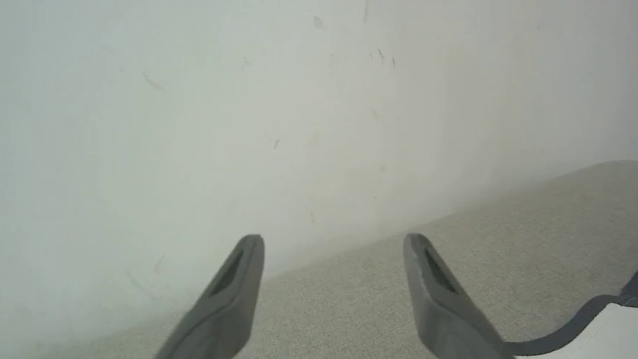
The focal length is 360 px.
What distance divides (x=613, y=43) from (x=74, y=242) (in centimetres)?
88.4

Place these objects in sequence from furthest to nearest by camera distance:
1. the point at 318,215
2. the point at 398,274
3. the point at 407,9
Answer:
the point at 318,215 → the point at 407,9 → the point at 398,274

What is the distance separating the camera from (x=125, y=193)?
455 mm

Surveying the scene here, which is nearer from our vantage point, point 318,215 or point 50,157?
point 50,157

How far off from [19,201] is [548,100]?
77.1cm

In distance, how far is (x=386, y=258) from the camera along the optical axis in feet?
1.408

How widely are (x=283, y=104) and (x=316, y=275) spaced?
0.218 m

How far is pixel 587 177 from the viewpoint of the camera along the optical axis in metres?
0.528

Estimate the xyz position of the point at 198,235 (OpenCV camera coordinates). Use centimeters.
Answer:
(-16.6, 7.8, 50.7)

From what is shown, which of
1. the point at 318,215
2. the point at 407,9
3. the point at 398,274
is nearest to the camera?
the point at 398,274

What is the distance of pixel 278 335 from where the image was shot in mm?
342

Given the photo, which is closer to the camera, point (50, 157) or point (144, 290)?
point (50, 157)

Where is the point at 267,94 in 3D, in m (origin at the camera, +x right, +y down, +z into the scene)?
(-0.064, -0.104, 0.458)

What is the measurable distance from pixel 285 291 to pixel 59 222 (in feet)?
0.930

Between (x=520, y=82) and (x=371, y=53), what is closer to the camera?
(x=371, y=53)

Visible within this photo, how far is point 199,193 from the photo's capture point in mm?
483

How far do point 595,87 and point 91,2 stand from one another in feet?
2.508

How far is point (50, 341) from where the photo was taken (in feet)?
1.640

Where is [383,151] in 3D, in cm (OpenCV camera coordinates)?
(9.6, -4.2, 54.1)

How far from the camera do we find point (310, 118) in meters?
0.487

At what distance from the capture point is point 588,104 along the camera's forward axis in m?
0.631

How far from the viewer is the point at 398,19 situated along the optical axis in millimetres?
468

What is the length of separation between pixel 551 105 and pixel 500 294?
431 millimetres
